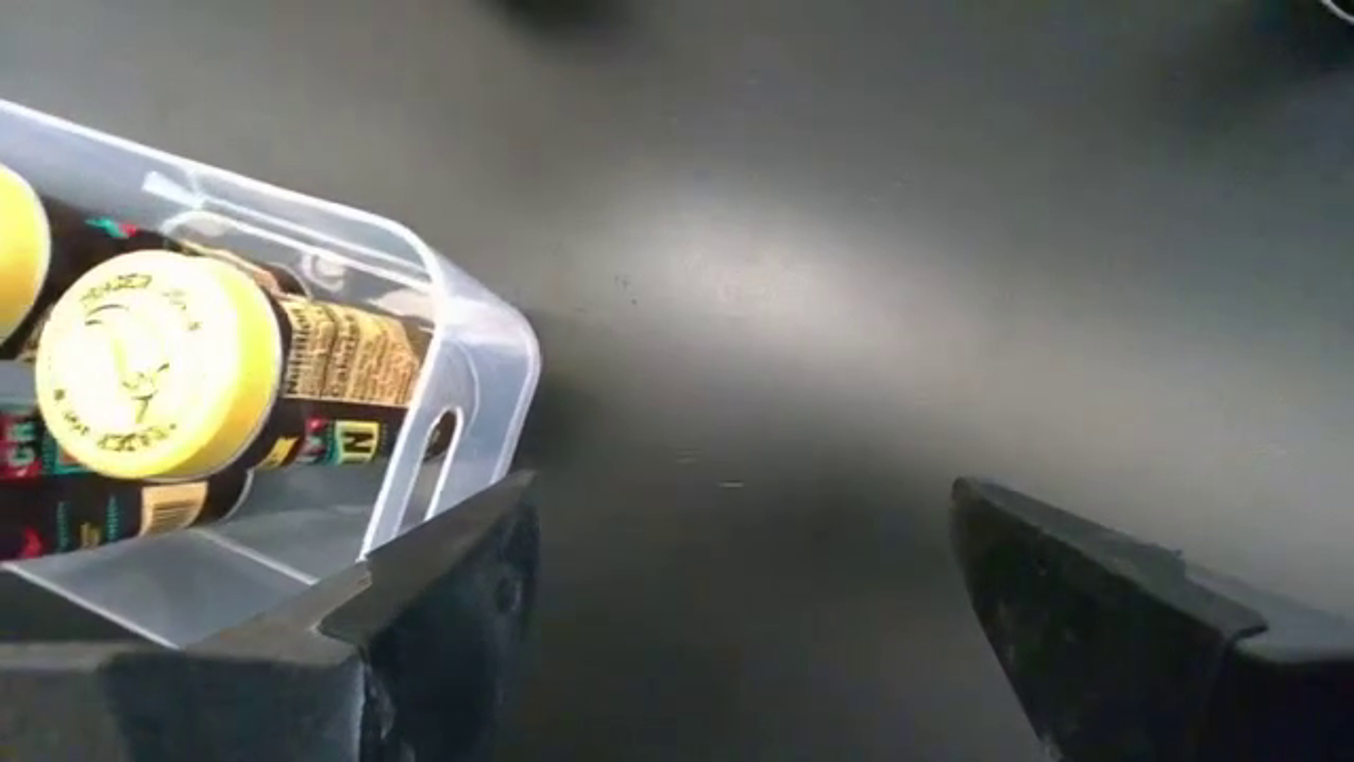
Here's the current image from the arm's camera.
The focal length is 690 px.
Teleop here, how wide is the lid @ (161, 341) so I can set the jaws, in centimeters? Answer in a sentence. A grasp on the lid @ (161, 341) requires a jaw opening of about 4.9cm.
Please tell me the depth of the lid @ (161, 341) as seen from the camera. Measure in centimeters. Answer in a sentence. The lid @ (161, 341) appears at a camera distance of 14.1cm.
